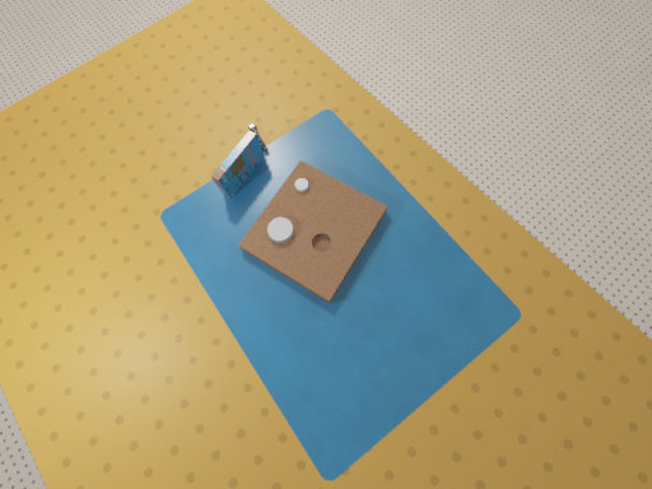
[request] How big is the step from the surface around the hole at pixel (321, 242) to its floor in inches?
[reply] 0.4
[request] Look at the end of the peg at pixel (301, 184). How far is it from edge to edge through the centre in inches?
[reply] 1.0
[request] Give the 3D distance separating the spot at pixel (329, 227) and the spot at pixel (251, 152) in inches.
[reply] 8.1
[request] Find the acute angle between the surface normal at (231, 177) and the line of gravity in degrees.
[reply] 89
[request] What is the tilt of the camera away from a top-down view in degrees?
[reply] 19
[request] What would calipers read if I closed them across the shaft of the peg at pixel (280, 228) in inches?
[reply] 1.7
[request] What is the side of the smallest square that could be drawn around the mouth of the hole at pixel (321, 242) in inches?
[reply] 1.4
